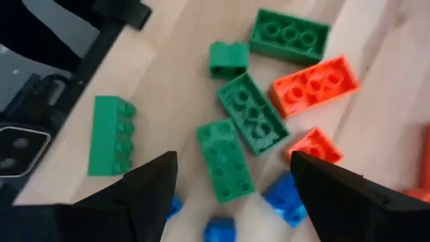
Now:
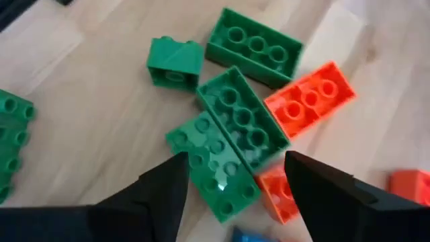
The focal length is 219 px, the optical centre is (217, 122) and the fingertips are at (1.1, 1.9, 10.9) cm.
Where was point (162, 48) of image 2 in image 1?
[217, 51]
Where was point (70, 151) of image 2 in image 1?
[162, 135]
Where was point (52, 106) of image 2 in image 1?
[145, 105]
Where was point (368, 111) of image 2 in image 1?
[399, 74]
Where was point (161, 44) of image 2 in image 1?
[216, 48]
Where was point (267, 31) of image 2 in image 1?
[297, 21]
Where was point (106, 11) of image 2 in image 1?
[169, 27]
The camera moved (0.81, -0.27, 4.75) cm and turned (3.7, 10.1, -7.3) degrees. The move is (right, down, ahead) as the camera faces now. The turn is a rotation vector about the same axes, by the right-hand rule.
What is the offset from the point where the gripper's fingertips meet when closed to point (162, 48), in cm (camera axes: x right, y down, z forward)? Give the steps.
In image 1: (217, 51)
Lens distortion: small
With the camera's turn undone = (217, 51) rotated by (-3.7, -10.1, 7.3) degrees = (187, 64)
Shift in x = 187 - 162 = 25 px
Pixels from centre = 187 - 217 = -30 px
Depth = (focal length * move right - pixels from centre * move ahead) / shift = (219 * 0.81 - (-30) * 4.75) / 25 = (177.39 - (-142.5)) / 25 = 319.89 / 25 = 12.8 cm
Right of the camera = (x - centre x) * depth / focal length = (162 - 217) * 12.8 / 219 = -3.2 cm
Down from the camera = (y - centre y) * depth / focal length = (48 - 122) * 12.8 / 219 = -4.3 cm
Offset = (right, down, depth) - fingertips = (-3.2, -4.3, 12.8) - (1.1, 1.9, 10.9) = (-4.3, -6.2, 1.9) cm
Between the fingers? no
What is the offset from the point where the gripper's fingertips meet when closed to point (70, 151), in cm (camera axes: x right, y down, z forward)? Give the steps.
In image 1: (162, 135)
Lens distortion: small
With the camera's turn undone = (162, 135) rotated by (-3.7, -10.1, 7.3) degrees = (116, 140)
Shift in x = 116 - 70 = 46 px
Pixels from centre = 116 - 217 = -101 px
Depth = (focal length * move right - pixels from centre * move ahead) / shift = (219 * 0.81 - (-101) * 4.75) / 46 = (177.39 - (-479.75)) / 46 = 657.14 / 46 = 14.3 cm
Right of the camera = (x - centre x) * depth / focal length = (70 - 217) * 14.3 / 219 = -9.6 cm
Down from the camera = (y - centre y) * depth / focal length = (151 - 122) * 14.3 / 219 = 1.9 cm
Offset = (right, down, depth) - fingertips = (-9.6, 1.9, 14.3) - (1.1, 1.9, 10.9) = (-10.7, 0.0, 3.4) cm
Between the fingers? no
